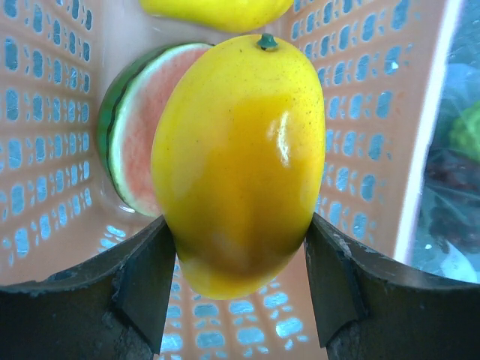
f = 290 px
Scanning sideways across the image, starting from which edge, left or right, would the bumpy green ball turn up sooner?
right
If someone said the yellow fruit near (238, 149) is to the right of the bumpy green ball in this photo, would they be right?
no
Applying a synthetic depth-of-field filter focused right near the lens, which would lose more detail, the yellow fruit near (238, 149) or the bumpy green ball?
the bumpy green ball
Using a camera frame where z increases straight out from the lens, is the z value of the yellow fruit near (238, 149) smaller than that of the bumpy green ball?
yes
